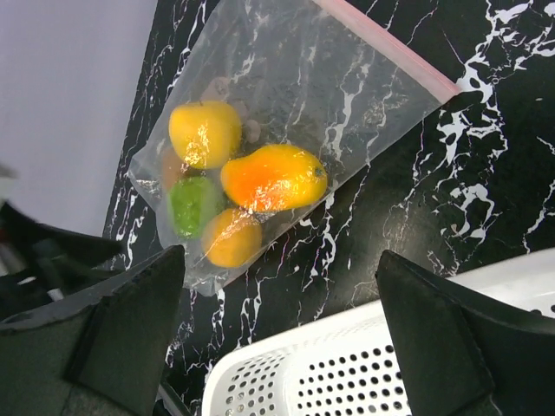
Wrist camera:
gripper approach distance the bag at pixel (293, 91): 0.244 m.
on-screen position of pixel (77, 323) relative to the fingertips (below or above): Below.
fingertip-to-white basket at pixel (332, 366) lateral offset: 0.049 m to the right.
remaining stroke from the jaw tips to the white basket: 0.010 m.
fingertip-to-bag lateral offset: 0.016 m to the right.
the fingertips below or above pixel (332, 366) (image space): Above.
